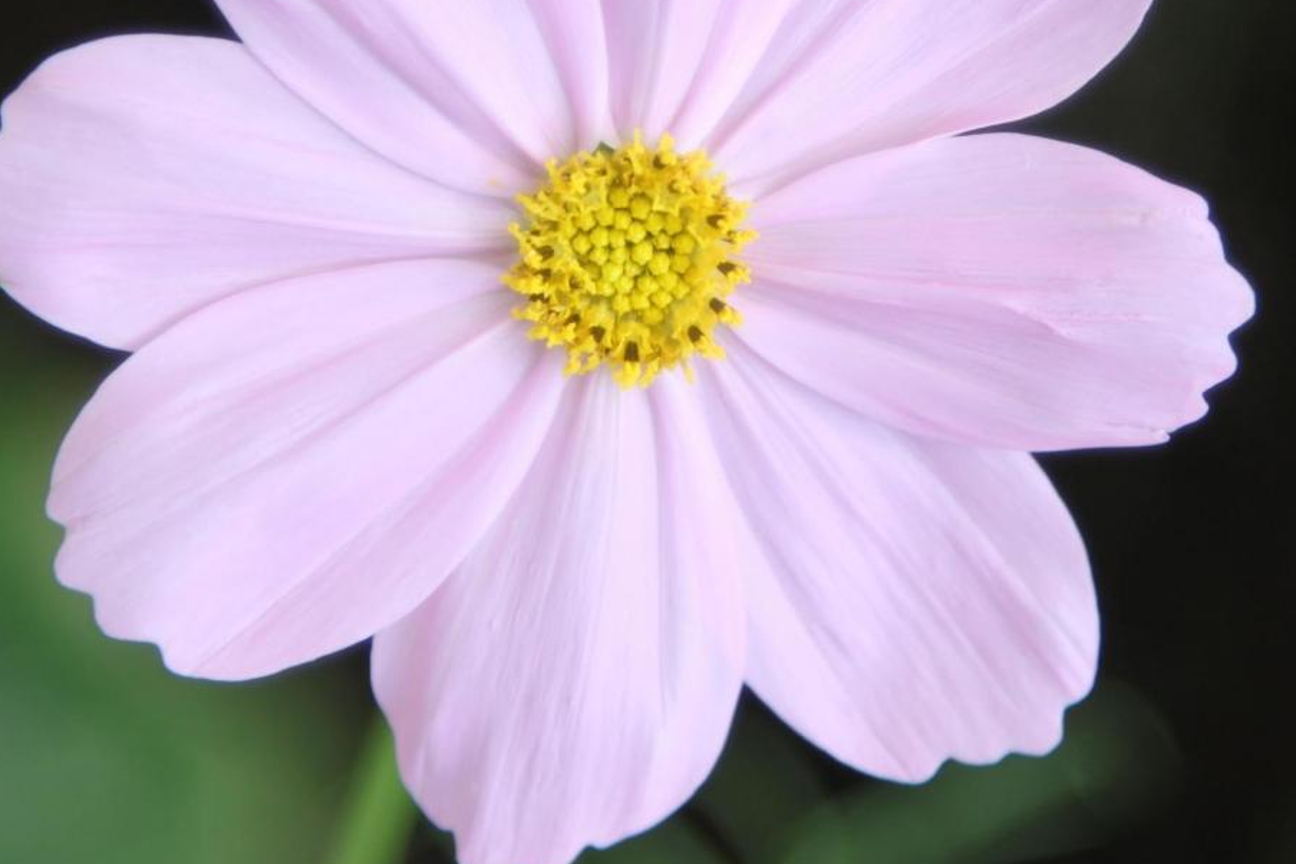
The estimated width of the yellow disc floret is 0.5 inches.
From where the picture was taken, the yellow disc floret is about 7.9 inches away.
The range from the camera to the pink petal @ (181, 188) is 7.5 inches.
